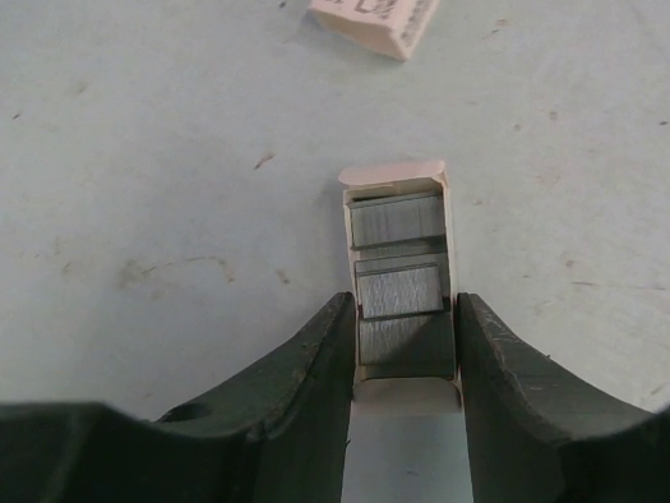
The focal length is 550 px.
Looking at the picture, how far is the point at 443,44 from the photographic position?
16.4 cm

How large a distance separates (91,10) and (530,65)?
157 mm

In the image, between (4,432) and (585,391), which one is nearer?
(4,432)

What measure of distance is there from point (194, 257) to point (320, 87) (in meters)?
0.067

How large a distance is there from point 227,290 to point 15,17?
137 millimetres

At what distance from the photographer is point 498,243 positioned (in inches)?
5.92

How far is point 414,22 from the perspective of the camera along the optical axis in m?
0.155

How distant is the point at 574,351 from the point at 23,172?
0.626ft

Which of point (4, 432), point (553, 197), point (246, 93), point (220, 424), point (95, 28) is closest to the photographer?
point (4, 432)

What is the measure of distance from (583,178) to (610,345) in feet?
0.153

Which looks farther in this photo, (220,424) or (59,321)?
(59,321)

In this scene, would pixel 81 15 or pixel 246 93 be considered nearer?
pixel 246 93

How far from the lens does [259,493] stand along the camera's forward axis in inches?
2.27

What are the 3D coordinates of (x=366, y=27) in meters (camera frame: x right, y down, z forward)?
(0.009, -0.064, 0.155)

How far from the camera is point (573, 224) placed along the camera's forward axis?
0.145 m

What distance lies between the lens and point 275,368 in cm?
9.5

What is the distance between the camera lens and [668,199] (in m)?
0.137

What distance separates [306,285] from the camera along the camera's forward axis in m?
0.167

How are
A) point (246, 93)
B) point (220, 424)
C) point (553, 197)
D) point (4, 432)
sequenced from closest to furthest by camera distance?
point (4, 432) → point (220, 424) → point (553, 197) → point (246, 93)

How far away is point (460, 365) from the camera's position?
0.462 ft

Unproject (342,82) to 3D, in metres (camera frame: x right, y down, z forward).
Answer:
(0.003, -0.053, 0.173)

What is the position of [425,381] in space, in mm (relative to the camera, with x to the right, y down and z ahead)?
(24, 34, 144)

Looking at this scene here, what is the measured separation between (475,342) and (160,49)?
0.498 ft
